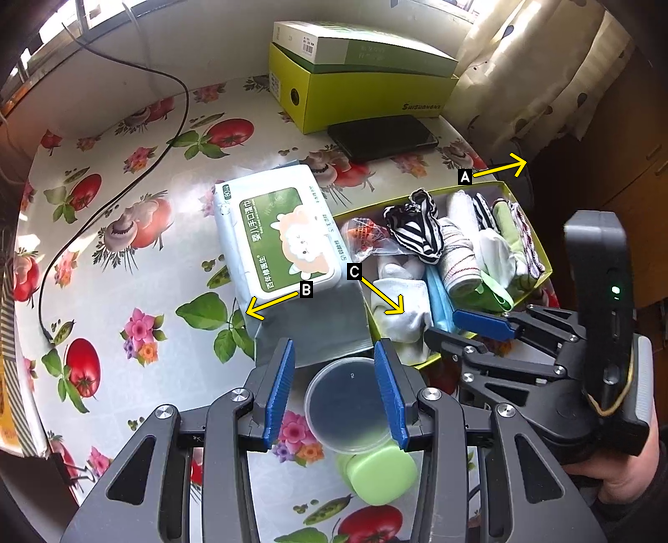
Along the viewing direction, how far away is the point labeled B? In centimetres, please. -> 16.8 cm.
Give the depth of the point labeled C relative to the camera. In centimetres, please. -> 19.9 cm.
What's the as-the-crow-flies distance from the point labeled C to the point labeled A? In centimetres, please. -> 78.5 cm.
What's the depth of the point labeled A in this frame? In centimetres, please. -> 58.2 cm.
